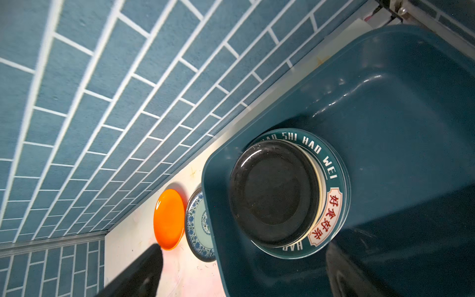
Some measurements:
finger-to-lettered-rim plate at 331,180 gap: 0.178m.
jaw tips to the dark teal plastic bin at 398,115 forward along the gripper's axis: 0.156m.
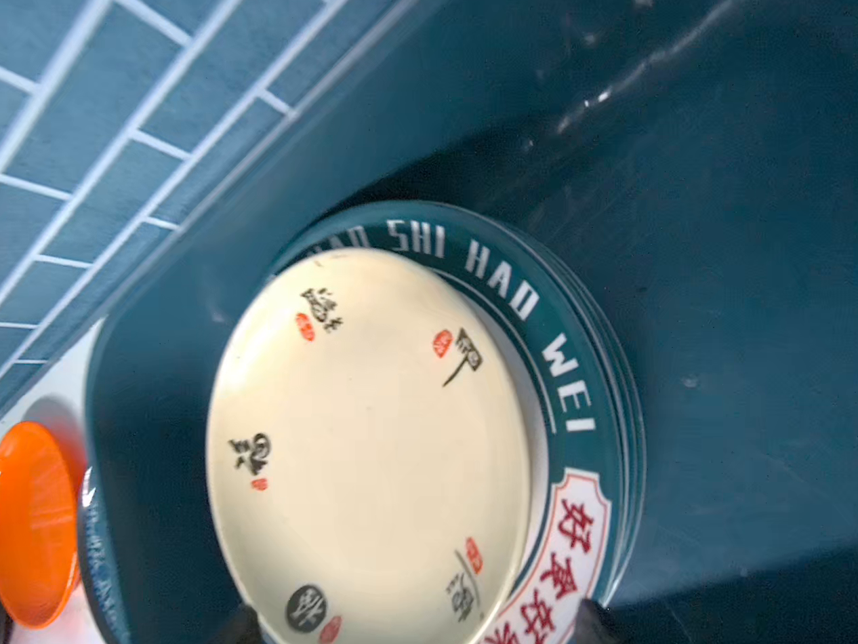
finger-to-cream-yellow plate at 365,476 gap: 0.091m.
